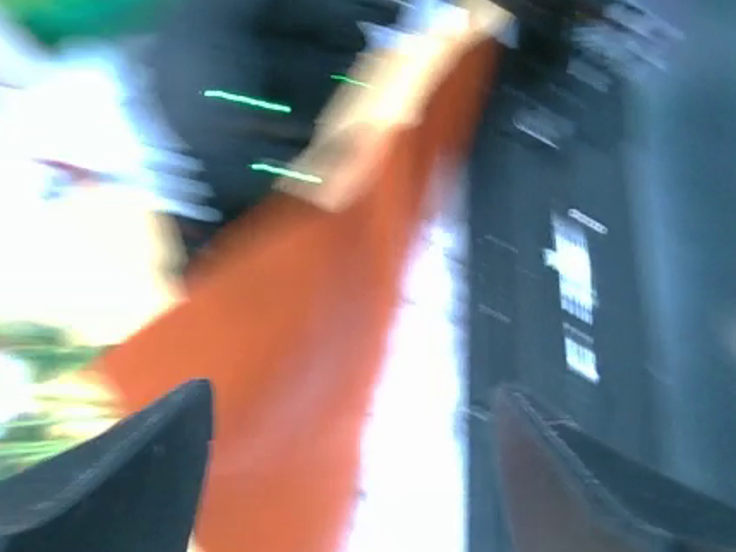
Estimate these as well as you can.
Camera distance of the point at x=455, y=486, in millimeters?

537 millimeters

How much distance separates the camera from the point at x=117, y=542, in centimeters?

9.3 centimeters

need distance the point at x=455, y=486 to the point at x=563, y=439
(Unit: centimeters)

46.0 centimeters

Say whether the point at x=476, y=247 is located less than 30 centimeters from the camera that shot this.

no

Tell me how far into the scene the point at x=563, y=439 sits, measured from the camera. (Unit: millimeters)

103 millimeters

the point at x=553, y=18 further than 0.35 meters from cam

yes

